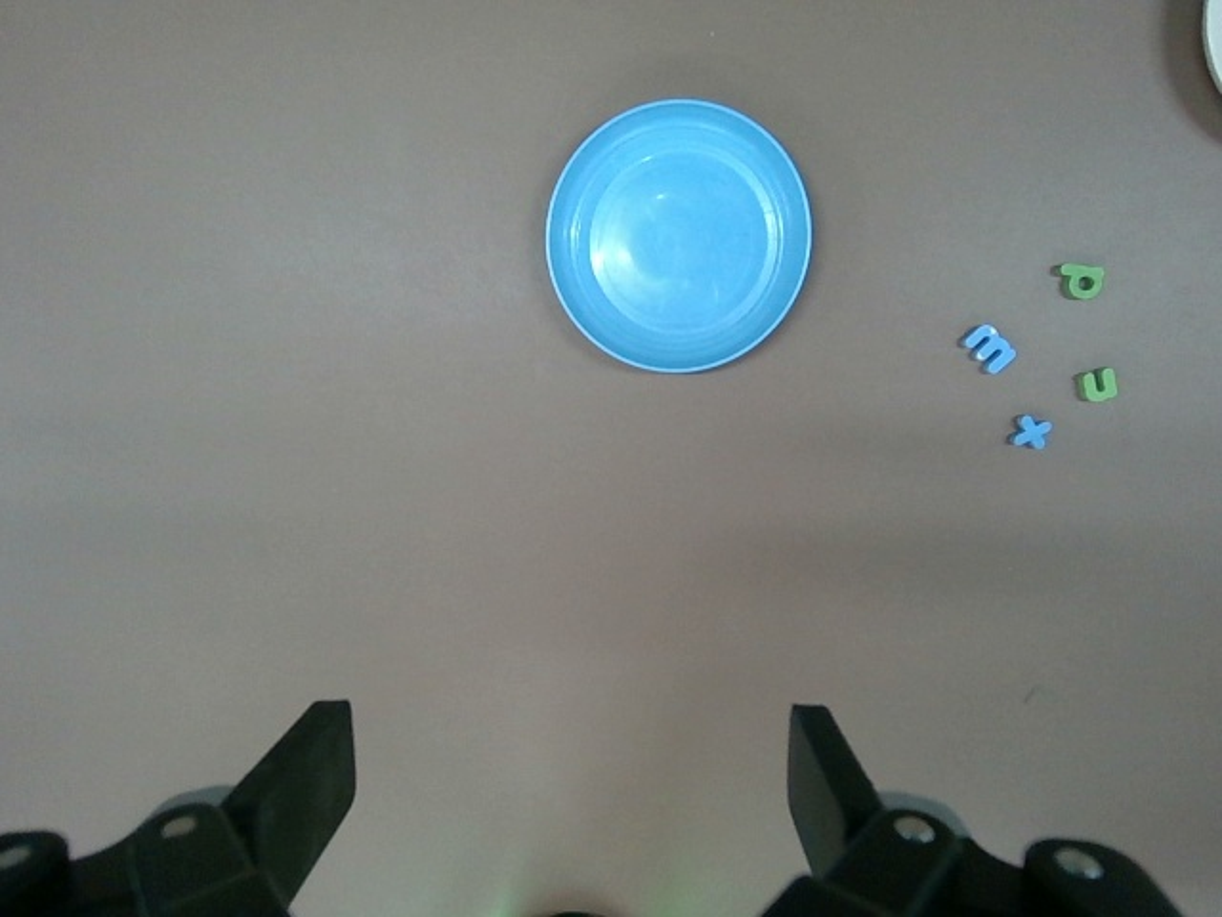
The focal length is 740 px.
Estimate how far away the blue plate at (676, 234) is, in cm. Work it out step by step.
Physical span ≈ 20.0 cm
Edges: (678, 100), (678, 373)
Apparent span = 373 - 100 = 273 px
Depth = focal length * physical span / apparent span = 740 * 20.0 / 273 = 54.2 cm
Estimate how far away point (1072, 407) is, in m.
0.584
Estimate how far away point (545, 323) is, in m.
0.596
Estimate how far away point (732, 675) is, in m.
0.639
